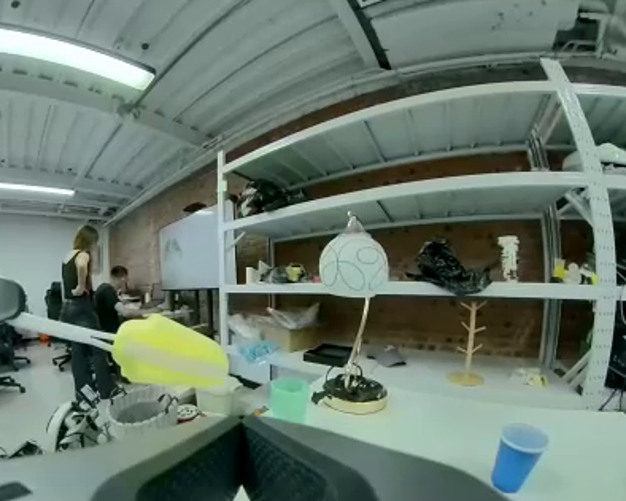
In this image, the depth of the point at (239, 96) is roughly 90 in.
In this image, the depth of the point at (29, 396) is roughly 38 in.
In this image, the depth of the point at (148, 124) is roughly 83 in.
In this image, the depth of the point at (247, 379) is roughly 81 in.
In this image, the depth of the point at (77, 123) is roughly 72 in.
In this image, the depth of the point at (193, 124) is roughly 102 in.
